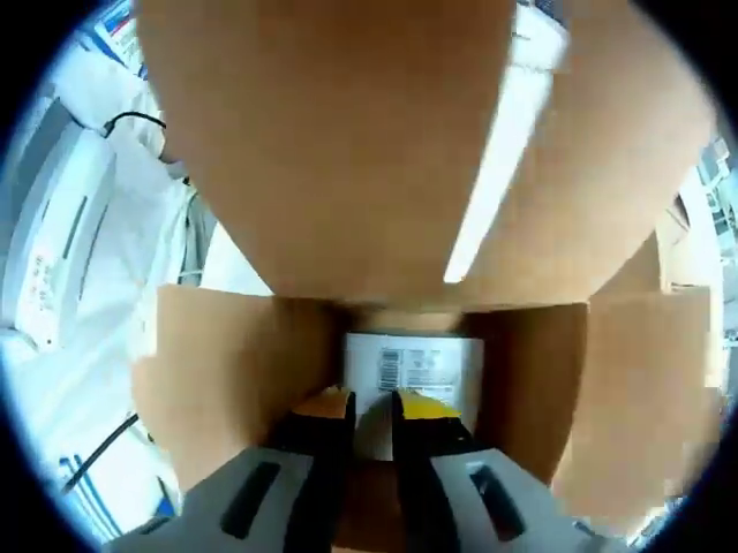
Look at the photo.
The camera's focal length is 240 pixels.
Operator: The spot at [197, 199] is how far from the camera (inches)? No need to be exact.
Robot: 11 inches
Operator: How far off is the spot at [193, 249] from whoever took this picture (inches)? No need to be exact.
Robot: 10 inches
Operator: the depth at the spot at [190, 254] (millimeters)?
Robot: 262 millimeters
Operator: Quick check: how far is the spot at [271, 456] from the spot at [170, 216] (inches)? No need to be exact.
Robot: 13 inches
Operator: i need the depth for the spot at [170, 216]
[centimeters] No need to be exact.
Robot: 24 centimeters
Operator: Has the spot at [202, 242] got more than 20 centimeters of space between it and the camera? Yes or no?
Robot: Yes
